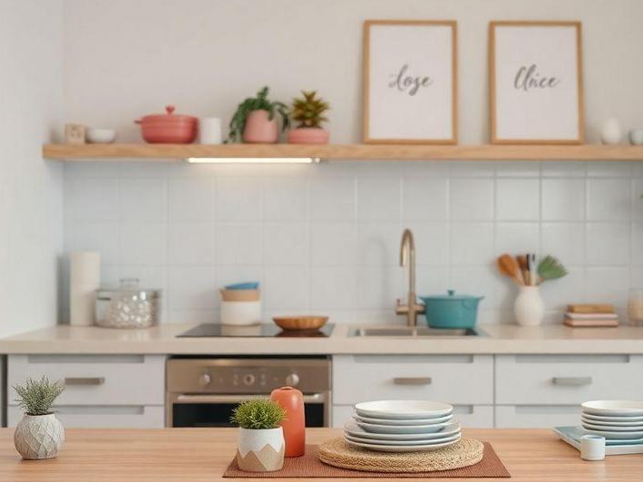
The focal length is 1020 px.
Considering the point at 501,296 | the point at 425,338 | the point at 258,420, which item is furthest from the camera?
the point at 501,296

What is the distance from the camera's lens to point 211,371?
3687mm

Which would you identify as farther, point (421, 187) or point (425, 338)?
point (421, 187)

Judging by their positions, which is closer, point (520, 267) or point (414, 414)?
point (414, 414)

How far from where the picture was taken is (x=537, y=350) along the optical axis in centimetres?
365

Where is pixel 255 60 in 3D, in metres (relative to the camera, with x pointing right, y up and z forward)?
(-0.28, 0.77, 4.37)

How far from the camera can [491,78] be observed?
14.1 ft

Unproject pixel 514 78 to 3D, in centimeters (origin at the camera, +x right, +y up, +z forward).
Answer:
(82, 69, 429)

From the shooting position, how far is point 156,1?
14.5 ft

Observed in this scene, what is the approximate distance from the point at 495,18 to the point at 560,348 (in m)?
1.51

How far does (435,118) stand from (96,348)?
167 cm

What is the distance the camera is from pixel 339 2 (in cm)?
436

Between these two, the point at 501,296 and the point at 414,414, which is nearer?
the point at 414,414

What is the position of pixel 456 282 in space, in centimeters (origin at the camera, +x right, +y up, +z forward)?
(58, -18, 436)

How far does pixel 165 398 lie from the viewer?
372 centimetres

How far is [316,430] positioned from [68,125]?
2.17 metres

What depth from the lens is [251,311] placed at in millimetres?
4196

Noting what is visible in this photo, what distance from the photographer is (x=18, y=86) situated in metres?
3.87

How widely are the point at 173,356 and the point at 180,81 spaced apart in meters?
1.28

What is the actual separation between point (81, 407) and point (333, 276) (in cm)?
120

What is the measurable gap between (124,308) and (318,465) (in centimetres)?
214

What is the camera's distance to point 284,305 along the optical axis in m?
4.39

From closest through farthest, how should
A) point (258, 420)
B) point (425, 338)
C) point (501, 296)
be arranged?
point (258, 420), point (425, 338), point (501, 296)
